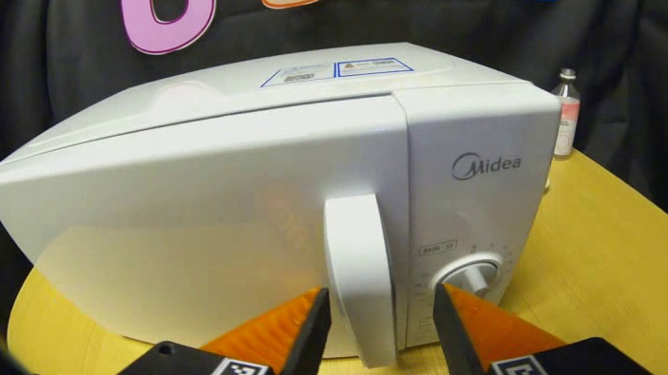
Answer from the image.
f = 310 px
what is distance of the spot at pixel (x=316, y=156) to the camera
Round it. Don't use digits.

Ten centimetres.

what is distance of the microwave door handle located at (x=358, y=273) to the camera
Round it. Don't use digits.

Ten centimetres.

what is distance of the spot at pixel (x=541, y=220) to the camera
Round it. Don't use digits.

Thirty-four centimetres.

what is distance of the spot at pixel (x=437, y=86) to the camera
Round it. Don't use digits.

Eleven centimetres.

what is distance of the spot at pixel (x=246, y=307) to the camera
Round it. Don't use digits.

Sixteen centimetres.

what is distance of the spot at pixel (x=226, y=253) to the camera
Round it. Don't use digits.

Thirteen centimetres.

